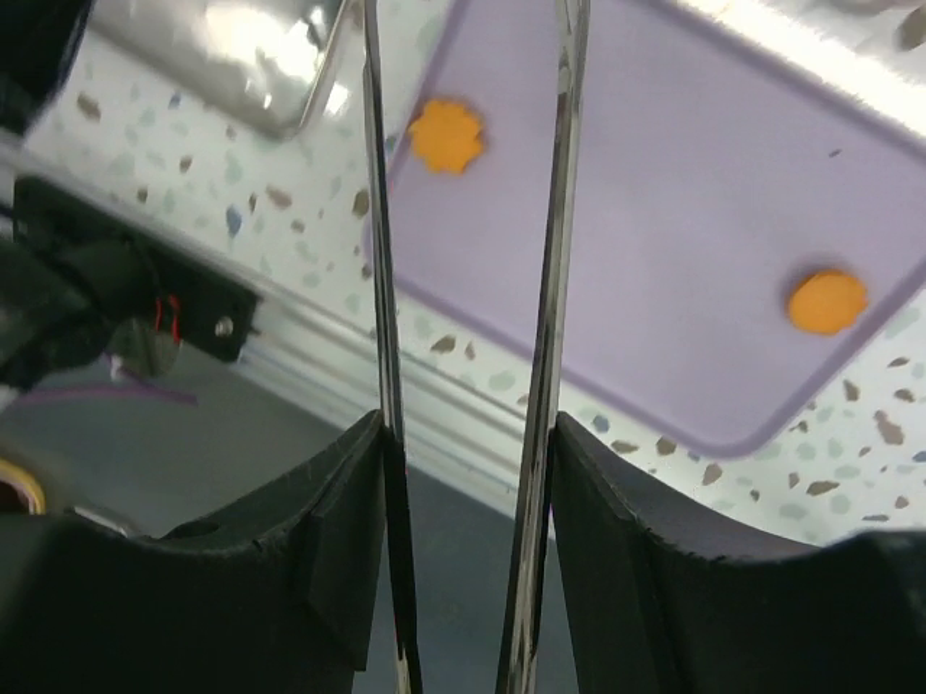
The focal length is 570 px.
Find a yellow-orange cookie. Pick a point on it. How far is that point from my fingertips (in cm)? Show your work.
Where the fingertips would meet: pixel (469, 424), depth ≈ 14.9 cm
Yellow-orange cookie: pixel (828, 302), depth ≈ 32.5 cm
Forward = object depth − fingertip depth = 32.5 − 14.9 = 17.6 cm
Right of the fingertips ≈ 20.5 cm
Down from the fingertips ≈ -4.8 cm
Straight-line distance = √(forward² + right² + down²) = √(17.6² + 20.5² + (-4.8)²) = 27.4 cm
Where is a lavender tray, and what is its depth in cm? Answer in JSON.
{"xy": [731, 181], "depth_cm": 32.3}
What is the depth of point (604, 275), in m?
0.364
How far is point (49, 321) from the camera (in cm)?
32.5
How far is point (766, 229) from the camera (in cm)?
33.0
